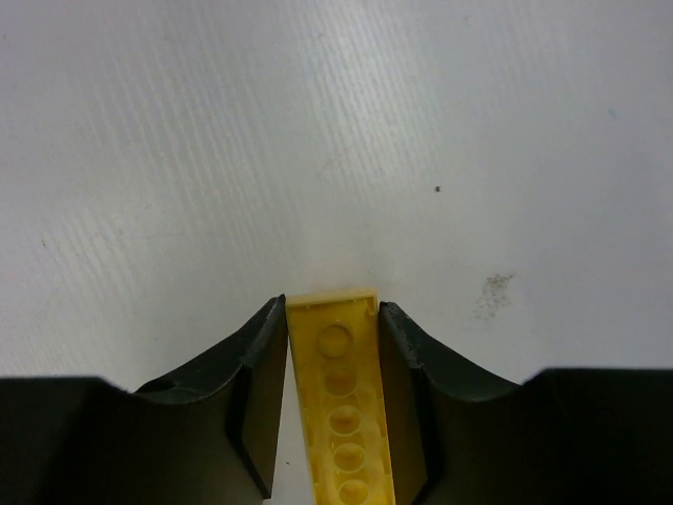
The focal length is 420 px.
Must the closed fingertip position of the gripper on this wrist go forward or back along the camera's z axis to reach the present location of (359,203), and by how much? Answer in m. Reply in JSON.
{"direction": "forward", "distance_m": 0.019}

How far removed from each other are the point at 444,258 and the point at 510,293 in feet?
0.110

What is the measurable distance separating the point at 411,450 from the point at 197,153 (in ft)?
0.429

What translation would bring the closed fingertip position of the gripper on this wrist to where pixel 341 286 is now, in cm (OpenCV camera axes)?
(0.3, -0.6, 2.3)

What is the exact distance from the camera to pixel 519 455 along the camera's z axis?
0.040 m

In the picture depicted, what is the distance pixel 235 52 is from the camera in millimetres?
157

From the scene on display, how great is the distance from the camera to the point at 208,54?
0.512ft

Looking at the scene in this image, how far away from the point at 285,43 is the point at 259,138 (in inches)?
1.46

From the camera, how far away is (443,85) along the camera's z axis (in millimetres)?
164

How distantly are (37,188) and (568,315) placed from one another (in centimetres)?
22.5

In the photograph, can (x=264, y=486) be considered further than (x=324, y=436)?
No

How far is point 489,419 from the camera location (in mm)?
44

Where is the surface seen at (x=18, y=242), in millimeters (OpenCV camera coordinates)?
(-123, -3, 161)

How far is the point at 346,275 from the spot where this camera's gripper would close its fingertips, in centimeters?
2.5

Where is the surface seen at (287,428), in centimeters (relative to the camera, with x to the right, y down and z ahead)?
(-2.0, 7.7, 17.9)

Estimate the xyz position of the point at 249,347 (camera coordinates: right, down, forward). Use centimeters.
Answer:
(-2.0, 2.3, 9.9)

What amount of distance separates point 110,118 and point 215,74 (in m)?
0.043

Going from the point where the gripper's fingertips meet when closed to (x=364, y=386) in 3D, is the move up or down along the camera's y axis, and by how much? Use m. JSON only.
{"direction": "down", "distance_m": 0.026}

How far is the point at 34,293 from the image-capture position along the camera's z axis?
16.4cm

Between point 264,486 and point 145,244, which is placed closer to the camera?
point 264,486

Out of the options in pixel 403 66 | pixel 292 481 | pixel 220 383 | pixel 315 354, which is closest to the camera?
pixel 220 383

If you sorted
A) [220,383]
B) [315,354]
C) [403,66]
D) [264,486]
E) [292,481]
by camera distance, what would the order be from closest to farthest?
[220,383], [264,486], [315,354], [403,66], [292,481]

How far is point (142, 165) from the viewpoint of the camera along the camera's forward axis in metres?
0.160

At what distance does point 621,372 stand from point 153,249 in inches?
6.39

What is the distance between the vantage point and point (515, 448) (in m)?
0.040

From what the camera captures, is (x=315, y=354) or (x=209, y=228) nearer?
(x=315, y=354)

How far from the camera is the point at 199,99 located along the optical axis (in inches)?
6.22
